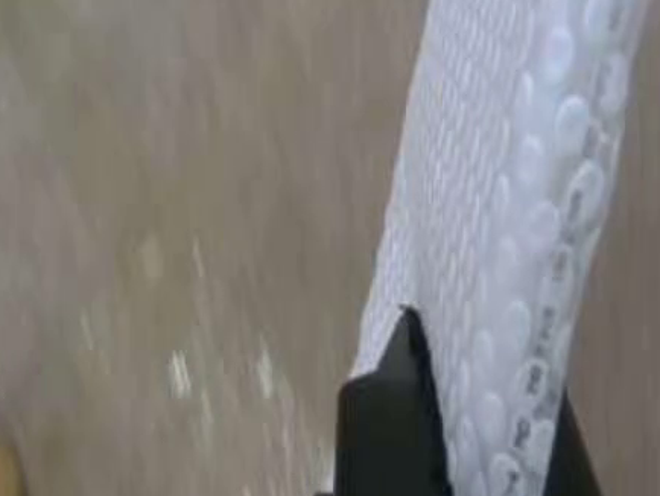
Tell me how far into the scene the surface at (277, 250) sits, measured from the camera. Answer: 26.3 cm
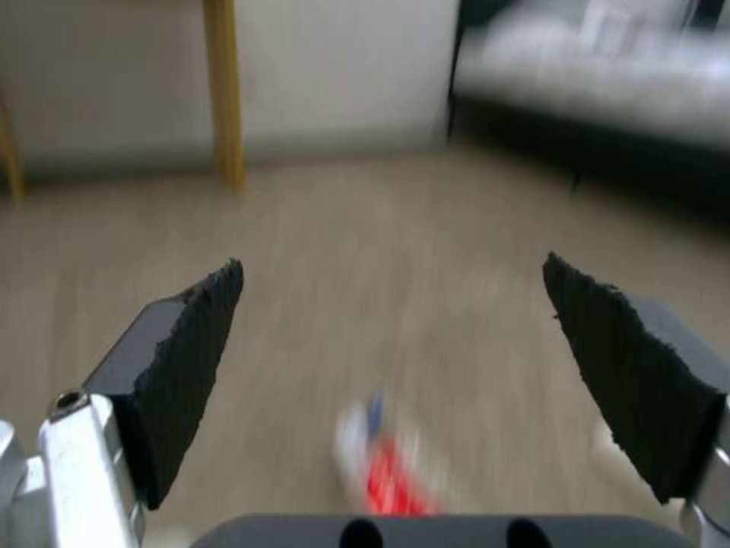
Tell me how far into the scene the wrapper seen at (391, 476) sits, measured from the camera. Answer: 58.1 cm
